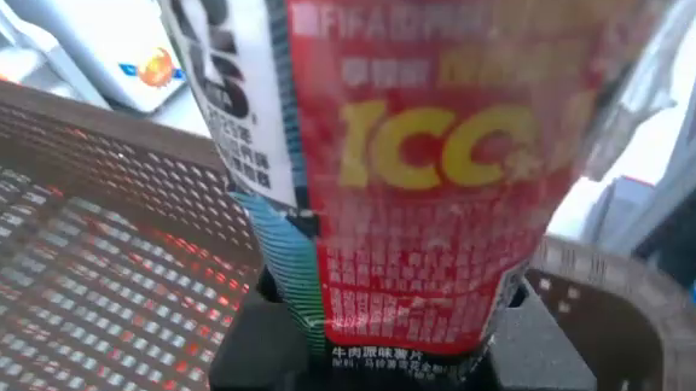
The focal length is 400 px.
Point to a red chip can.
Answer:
(418, 165)

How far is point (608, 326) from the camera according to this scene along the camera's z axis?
0.537ft

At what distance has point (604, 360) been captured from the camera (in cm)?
16.9

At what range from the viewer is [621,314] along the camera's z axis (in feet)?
0.517

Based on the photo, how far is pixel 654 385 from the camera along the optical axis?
139 mm

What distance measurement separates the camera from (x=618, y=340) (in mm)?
161

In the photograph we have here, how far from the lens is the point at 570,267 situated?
0.536 feet

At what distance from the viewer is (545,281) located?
0.167 metres

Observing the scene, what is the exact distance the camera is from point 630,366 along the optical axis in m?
0.156
